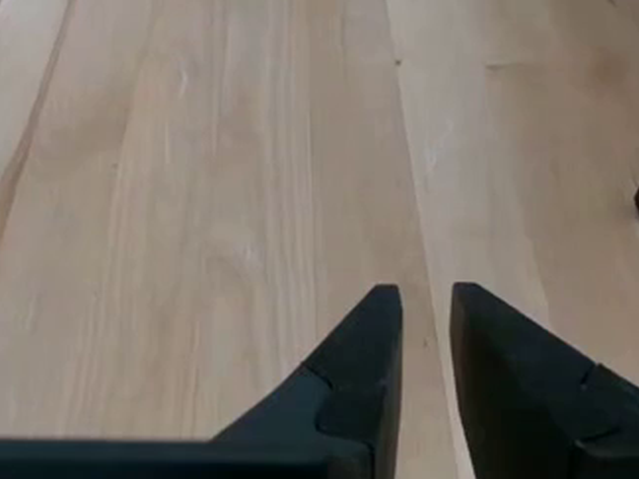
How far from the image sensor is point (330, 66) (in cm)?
34.3

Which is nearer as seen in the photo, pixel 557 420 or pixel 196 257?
pixel 557 420

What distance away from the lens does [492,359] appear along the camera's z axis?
0.264 ft

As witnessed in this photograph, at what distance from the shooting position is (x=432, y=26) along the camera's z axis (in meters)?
0.36

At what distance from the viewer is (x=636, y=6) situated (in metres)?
0.35

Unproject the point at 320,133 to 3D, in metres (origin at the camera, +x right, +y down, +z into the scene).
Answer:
(0.001, -0.053, 0.317)

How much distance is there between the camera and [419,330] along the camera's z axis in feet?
0.84

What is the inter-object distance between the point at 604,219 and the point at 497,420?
0.23 meters

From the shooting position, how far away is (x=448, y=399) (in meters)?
0.24

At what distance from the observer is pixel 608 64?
33.0 centimetres

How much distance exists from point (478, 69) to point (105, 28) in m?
0.21

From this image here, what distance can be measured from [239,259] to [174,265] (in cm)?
2.8

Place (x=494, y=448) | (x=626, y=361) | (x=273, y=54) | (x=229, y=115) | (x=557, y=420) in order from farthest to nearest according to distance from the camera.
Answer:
(x=273, y=54)
(x=229, y=115)
(x=626, y=361)
(x=494, y=448)
(x=557, y=420)

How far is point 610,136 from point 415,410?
0.17 m

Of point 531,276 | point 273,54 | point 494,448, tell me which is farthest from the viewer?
point 273,54

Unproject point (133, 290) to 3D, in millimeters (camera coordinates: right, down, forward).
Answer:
(-78, 21, 275)

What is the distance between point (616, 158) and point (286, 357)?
18.1cm

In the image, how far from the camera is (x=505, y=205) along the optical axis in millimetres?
286

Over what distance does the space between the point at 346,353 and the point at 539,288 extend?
0.20 meters

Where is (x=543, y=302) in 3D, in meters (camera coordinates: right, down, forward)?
(0.092, 0.026, 0.258)

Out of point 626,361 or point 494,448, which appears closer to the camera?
point 494,448

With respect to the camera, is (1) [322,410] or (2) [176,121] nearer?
(1) [322,410]

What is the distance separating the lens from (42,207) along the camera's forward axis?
303mm
